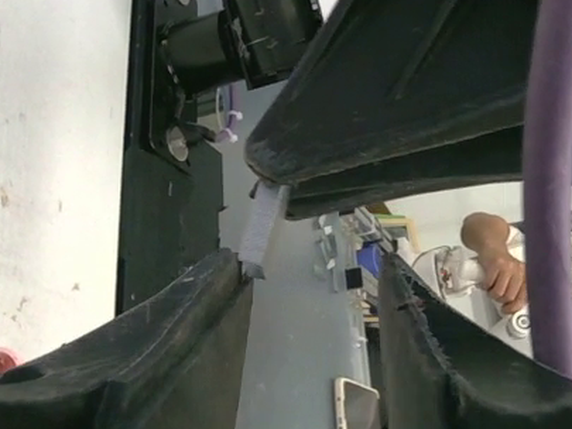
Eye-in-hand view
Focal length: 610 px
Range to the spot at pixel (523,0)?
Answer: 14.3 cm
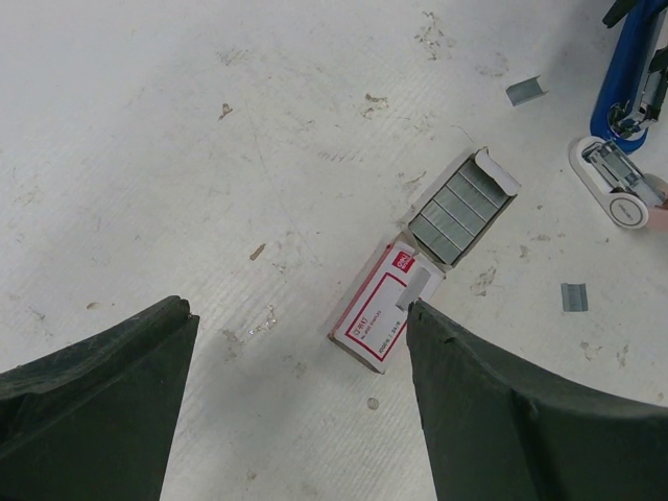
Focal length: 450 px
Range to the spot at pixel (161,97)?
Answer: 27.6 cm
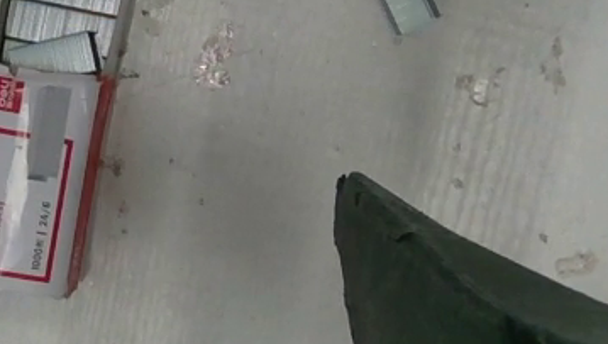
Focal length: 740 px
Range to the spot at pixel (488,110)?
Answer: 22.9 cm
